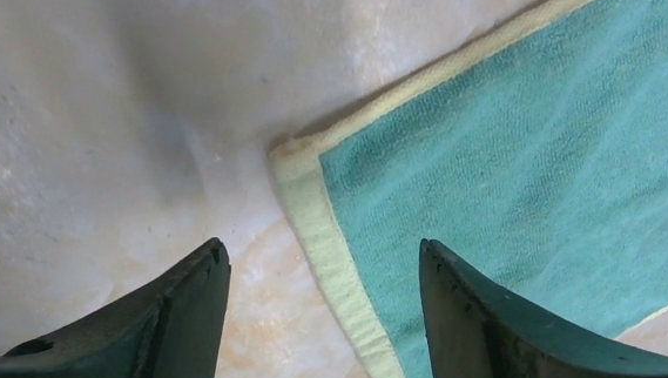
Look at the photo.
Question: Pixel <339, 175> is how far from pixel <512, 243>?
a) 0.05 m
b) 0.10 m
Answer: b

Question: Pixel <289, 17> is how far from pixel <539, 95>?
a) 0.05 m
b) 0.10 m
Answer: b

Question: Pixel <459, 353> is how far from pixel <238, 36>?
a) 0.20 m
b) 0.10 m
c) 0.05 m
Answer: b

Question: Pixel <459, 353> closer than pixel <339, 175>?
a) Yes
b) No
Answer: a

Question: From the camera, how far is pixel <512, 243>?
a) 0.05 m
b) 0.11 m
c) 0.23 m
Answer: c

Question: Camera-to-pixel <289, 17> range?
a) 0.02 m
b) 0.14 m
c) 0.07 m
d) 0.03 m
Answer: b

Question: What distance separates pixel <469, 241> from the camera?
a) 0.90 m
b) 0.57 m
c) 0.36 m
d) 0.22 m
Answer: d

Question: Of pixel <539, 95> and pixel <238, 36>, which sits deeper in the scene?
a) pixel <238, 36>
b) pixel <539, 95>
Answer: b

